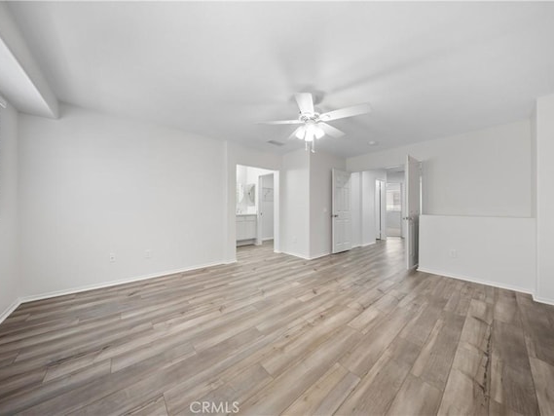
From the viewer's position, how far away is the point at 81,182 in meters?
2.67

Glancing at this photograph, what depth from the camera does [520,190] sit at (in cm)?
322

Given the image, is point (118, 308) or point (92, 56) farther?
point (118, 308)

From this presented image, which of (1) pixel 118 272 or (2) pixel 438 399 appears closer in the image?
(2) pixel 438 399

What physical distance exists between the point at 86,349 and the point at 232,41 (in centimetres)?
280

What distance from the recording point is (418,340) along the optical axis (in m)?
1.79

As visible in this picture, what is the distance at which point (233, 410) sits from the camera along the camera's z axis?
1.15m

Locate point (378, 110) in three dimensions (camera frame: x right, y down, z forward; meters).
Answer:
(1.37, -1.34, 2.77)

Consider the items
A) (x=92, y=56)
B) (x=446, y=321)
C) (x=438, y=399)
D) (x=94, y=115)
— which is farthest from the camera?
(x=94, y=115)

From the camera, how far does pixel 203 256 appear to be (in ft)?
12.5

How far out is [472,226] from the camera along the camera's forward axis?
3.32 meters

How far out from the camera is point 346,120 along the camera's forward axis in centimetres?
307

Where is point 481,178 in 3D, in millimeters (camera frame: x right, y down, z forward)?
(3525, -509, 3540)

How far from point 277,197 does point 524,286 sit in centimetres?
432

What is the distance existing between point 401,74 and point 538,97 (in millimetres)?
2016

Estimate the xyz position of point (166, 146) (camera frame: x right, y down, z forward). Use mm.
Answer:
(-1898, -1051, 3372)

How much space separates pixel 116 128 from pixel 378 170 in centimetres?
707

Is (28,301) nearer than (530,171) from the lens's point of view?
Yes

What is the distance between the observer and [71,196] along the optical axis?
2617 mm

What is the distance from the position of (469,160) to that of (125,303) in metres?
5.77

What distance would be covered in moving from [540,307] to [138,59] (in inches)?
199

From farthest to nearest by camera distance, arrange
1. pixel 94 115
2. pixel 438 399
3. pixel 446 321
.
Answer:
pixel 94 115
pixel 446 321
pixel 438 399

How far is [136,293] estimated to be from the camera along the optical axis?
8.69ft
